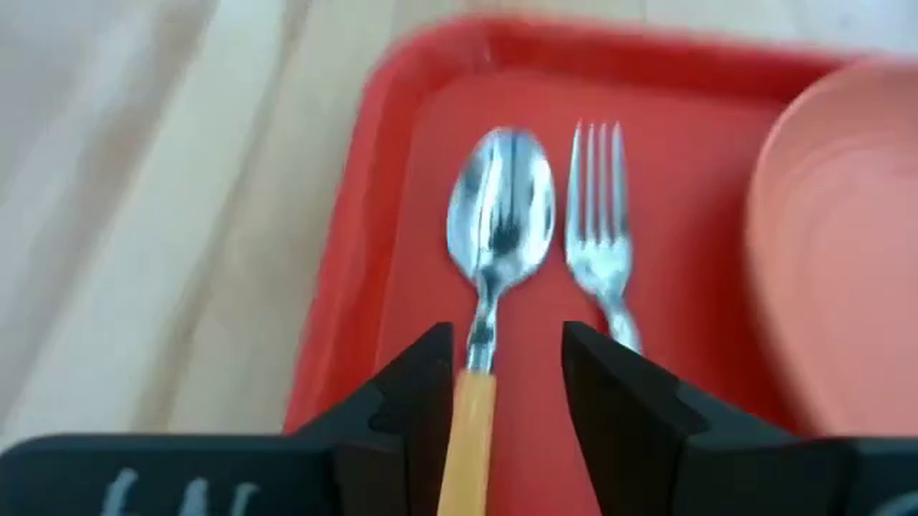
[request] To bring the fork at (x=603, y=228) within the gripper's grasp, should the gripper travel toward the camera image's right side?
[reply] Yes.
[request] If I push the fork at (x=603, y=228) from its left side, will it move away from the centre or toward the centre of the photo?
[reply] Away from the centre.
